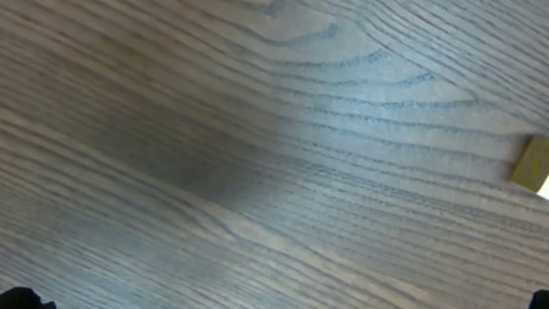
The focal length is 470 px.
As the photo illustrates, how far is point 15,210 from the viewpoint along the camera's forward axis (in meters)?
0.27

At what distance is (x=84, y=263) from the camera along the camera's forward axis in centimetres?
27.7

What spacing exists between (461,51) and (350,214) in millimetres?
114

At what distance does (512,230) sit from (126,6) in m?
0.26

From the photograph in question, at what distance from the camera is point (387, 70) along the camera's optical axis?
0.875 feet

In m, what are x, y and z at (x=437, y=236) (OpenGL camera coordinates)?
(0.099, -0.050, -0.288)

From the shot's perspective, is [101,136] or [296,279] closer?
[101,136]

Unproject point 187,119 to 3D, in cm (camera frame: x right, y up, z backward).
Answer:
(-4.9, 2.0, -26.4)

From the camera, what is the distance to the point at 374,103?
0.885 feet

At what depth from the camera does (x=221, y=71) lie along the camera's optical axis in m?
0.26

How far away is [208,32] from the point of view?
0.26 m

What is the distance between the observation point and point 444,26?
0.26 m

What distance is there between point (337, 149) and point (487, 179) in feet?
0.31

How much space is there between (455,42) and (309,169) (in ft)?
0.36

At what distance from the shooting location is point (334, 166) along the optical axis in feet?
0.90

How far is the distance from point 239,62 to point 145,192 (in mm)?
92

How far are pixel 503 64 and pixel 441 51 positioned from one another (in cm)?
3.8

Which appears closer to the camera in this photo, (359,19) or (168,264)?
(359,19)

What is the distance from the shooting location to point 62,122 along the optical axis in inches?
10.25

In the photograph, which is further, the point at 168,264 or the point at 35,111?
the point at 168,264

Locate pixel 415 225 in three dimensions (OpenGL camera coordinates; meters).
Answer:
(0.085, -0.043, -0.286)
